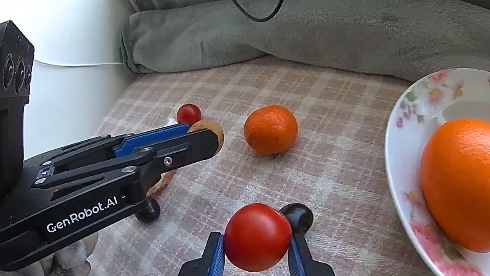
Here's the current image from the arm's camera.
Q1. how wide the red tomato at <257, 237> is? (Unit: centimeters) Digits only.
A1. 2.9

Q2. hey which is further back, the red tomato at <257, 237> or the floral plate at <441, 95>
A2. floral plate

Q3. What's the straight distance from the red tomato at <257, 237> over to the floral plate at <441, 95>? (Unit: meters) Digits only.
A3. 0.168

